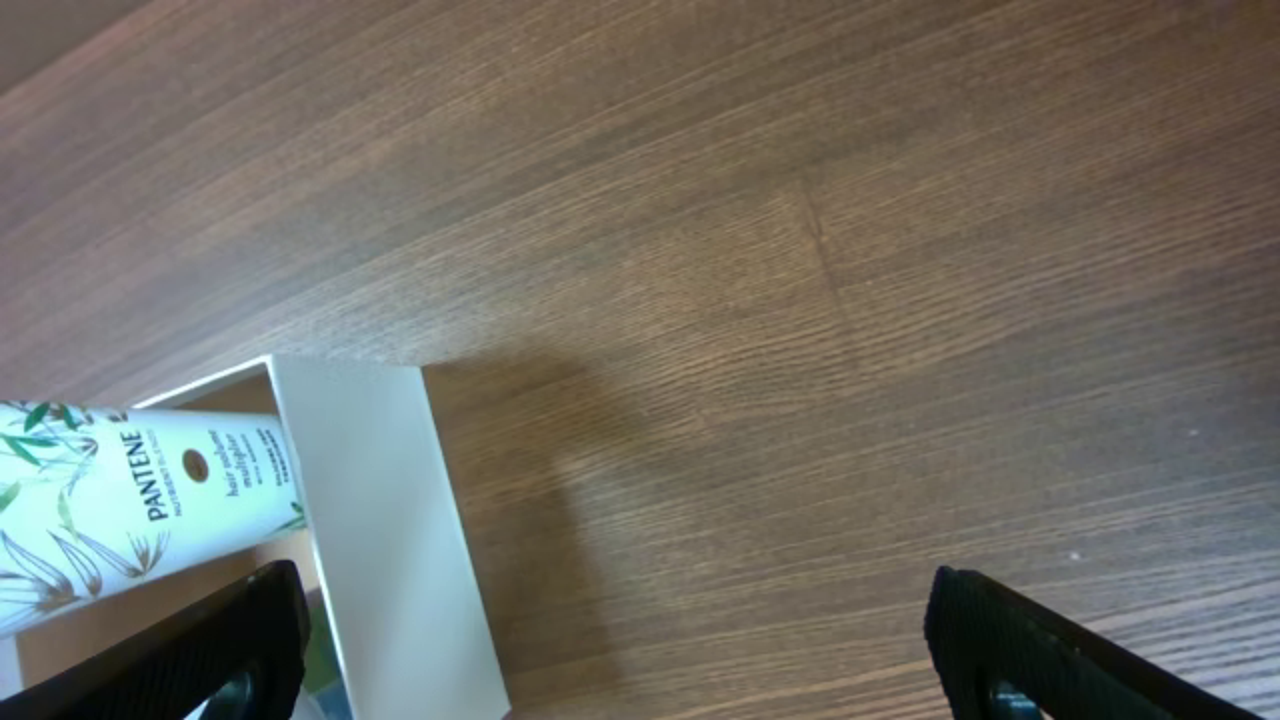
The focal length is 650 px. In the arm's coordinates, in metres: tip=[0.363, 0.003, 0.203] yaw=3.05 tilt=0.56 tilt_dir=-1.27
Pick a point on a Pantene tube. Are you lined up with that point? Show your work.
Pantene tube: pixel (145, 491)
Spot straight below the gripper: (743, 468)
Error right in the image ≈ -0.179 m
Error up in the image ≈ 0.001 m
Image right, in the arm's axes = (cos(yaw), sin(yaw)) = (cos(3.05), sin(3.05)) = (-0.996, 0.091)
Image up, in the arm's axes = (-sin(yaw), cos(yaw)) = (-0.091, -0.996)
Move = error right × image right + error up × image up = -0.179 × (-0.996, 0.091) + 0.001 × (-0.091, -0.996) = (0.178, -0.017) m
New position = tip + move = (0.363, 0.003) + (0.178, -0.017) = (0.541, -0.014) m
Length of the move = √(0.178² + (-0.017)²) = 0.179 m
Lined up (within 0.02 m)? 0.179 ≥ 0.02, so no
